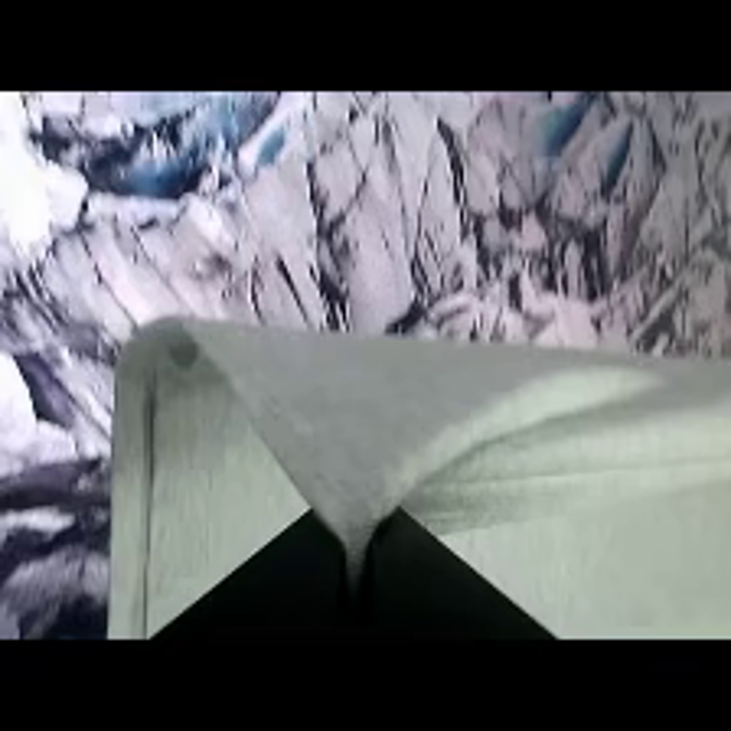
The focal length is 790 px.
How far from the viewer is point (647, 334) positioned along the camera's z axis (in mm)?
463

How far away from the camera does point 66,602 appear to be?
0.907 ft

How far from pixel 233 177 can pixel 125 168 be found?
4.2 centimetres

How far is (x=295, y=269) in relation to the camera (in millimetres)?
317

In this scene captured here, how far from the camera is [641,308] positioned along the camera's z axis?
17.96 inches

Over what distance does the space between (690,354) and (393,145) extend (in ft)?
0.861

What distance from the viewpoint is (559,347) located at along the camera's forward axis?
415mm

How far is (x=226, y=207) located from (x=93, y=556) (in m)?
0.137

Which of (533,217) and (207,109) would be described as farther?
(533,217)

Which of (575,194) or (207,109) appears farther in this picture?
(575,194)

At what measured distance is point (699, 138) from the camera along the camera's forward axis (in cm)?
47.5

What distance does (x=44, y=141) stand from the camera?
0.839ft

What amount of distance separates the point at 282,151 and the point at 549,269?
167mm

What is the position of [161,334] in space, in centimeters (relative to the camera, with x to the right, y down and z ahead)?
(-6.4, -1.6, 27.6)

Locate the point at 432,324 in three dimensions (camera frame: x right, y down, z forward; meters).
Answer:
(0.042, -0.025, 0.362)

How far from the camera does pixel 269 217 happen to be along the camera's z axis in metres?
0.307

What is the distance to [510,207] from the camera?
0.385 meters

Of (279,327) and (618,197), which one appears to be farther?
(618,197)

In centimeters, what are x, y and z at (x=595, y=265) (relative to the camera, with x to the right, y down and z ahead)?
(13.8, -6.2, 42.8)

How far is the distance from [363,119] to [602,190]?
164mm

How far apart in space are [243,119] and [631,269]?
0.836ft
